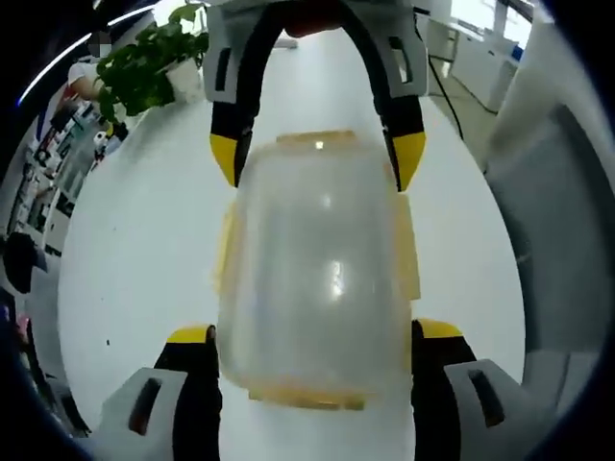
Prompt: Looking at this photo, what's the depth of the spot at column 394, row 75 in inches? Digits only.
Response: 3.1

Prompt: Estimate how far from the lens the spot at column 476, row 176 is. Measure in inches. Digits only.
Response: 7.6

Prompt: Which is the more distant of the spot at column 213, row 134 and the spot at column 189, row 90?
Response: spot at column 189, row 90

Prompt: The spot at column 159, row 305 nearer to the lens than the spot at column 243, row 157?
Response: No

